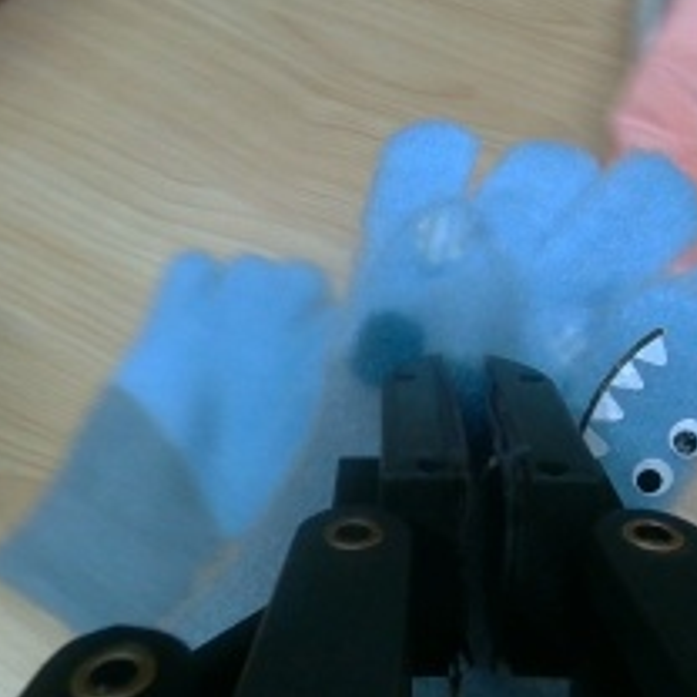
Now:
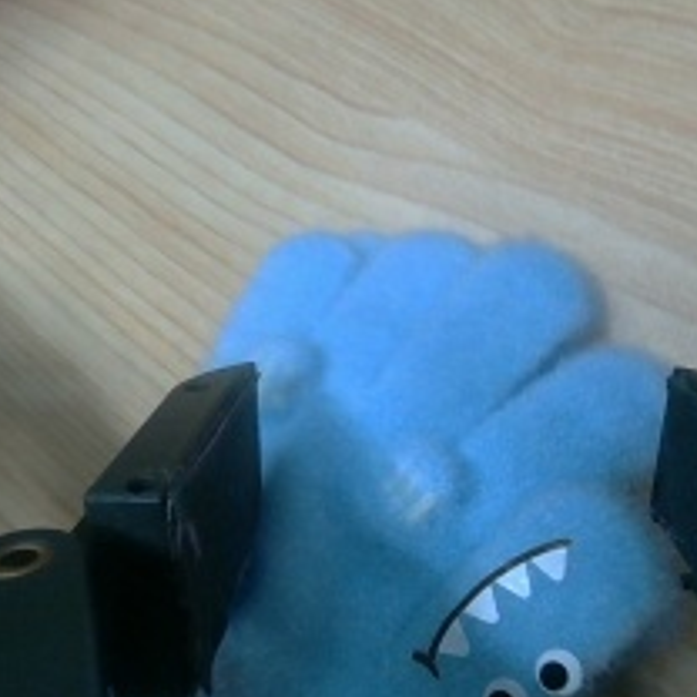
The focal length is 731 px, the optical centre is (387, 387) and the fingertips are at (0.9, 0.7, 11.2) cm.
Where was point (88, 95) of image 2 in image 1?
out of view
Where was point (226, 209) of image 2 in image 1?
[105, 244]
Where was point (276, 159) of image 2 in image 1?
[132, 212]
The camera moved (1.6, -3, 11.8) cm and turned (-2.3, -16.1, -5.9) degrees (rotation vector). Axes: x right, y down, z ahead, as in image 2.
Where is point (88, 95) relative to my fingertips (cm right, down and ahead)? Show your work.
Match in image 1: out of view, so can't triangulate
Estimated depth ≈ 19.0 cm
Right of the camera = (x - centre x) × depth / focal length = (88 - 387) × 19.0 / 731 = -7.8 cm
Down from the camera = (y - centre y) × depth / focal length = (95 - 387) × 19.0 / 731 = -7.6 cm
From the fingertips = (right, down, depth) - fingertips = (-7.8, -7.6, 19.0) - (0.9, 0.7, 11.2) = (-8.7, -8.3, 7.8) cm
Between the fingers? no
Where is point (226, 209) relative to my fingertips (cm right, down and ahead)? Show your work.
Match in image 1: (105, 244)
Lens distortion: small
With the camera's turn undone = (105, 244) rotated by (2.3, 16.1, 5.9) degrees = (338, 206)
Shift in x = 338 - 226 = 112 px
Pixels from centre = 338 - 387 = -49 px
Depth = (focal length × move right - pixels from centre × move ahead) / shift = (731 × 1.6 - (-49) × 11.8) / 112 = (1169.6 - (-578.2)) / 112 = 1747.8 / 112 = 15.6 cm
Right of the camera = (x - centre x) × depth / focal length = (226 - 387) × 15.6 / 731 = -3.4 cm
Down from the camera = (y - centre y) × depth / focal length = (209 - 387) × 15.6 / 731 = -3.8 cm
From the fingertips = (right, down, depth) - fingertips = (-3.4, -3.8, 15.6) - (0.9, 0.7, 11.2) = (-4.3, -4.5, 4.4) cm
Between the fingers? no
